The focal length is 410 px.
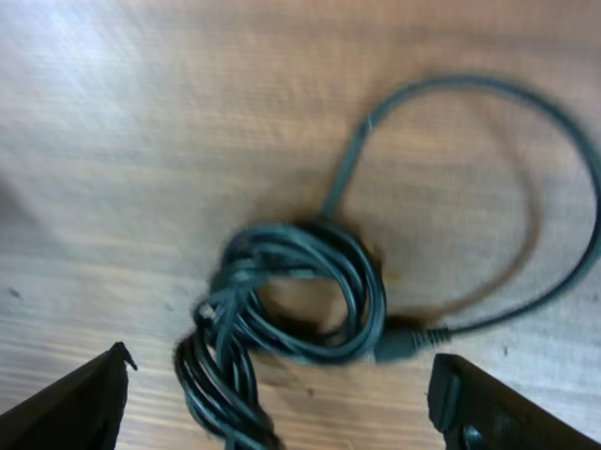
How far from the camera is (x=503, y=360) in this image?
232 mm

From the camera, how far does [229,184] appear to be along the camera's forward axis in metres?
0.210

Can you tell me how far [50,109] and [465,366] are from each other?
0.221 meters

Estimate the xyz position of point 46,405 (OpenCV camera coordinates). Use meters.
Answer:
(-0.041, 0.030, 0.064)

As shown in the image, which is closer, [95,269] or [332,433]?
[95,269]

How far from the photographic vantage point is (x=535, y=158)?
0.632 feet

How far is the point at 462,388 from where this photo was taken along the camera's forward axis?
8.3 centimetres

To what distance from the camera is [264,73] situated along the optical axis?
189mm

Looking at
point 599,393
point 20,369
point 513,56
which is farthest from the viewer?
point 20,369

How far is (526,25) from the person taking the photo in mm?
174

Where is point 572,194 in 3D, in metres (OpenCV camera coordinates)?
(0.129, -0.015, 0.197)

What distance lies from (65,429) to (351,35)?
0.176 meters

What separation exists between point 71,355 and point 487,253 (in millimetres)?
261

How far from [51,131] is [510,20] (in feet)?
0.741

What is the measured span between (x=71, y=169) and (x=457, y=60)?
20.1 cm

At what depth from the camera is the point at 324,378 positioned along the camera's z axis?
0.247 m

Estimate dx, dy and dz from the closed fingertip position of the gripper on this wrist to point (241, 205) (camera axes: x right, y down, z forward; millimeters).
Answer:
(-27, -45, 118)

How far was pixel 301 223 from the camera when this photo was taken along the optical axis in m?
0.213

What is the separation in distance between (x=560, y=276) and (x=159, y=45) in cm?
23.0

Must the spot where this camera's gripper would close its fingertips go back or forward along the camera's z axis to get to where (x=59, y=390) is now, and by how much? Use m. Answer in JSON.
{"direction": "back", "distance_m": 0.025}

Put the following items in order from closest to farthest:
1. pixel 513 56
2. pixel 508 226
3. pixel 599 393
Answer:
pixel 513 56
pixel 508 226
pixel 599 393

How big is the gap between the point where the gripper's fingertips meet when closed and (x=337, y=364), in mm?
135

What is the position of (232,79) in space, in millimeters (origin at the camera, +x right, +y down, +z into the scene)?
(-33, -69, 192)

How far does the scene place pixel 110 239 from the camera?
0.227 meters

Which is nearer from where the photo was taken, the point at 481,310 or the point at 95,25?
the point at 95,25

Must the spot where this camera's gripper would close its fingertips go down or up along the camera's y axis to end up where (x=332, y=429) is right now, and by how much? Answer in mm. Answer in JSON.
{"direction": "down", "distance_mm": 97}
